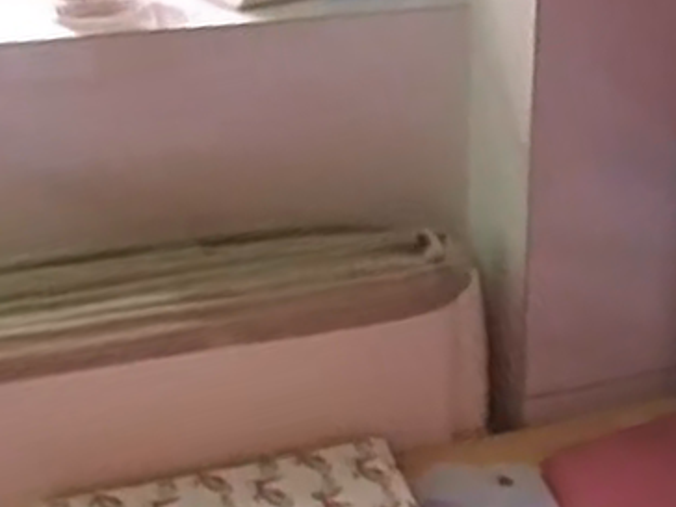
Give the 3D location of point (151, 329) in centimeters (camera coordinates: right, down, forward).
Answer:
(-9.4, 3.9, 69.5)

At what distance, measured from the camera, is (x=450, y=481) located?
73.7 cm

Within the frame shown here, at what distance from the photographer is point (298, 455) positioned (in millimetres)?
717

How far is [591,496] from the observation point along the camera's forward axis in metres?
0.692

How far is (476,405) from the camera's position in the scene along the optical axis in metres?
0.766

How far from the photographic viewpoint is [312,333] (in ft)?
2.310

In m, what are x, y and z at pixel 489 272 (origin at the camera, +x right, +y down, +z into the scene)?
(0.091, 0.011, 0.780)

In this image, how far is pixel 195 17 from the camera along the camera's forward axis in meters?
0.759

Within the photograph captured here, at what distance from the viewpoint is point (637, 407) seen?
787mm

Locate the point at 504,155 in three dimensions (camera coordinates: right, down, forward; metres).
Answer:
(0.095, -0.056, 0.739)

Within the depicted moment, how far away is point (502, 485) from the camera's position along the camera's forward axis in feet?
2.382

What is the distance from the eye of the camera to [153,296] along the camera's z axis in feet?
2.307
